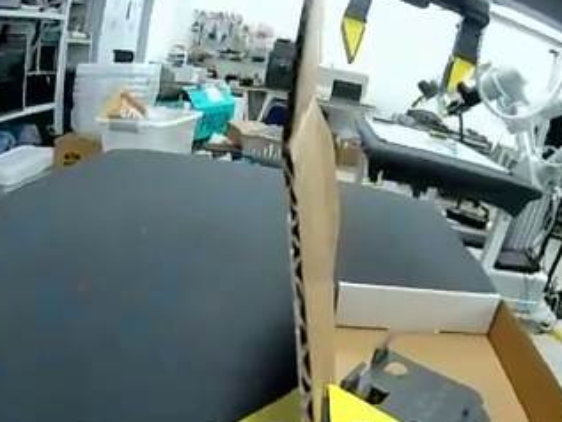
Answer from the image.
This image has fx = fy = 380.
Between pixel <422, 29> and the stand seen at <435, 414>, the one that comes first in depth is the stand seen at <435, 414>.
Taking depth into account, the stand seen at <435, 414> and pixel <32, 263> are 350 mm apart.
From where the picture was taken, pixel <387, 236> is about 467 mm away.
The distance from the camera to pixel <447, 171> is 1250 mm.
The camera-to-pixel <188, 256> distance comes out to 353 mm.
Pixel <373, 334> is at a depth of 266 mm.
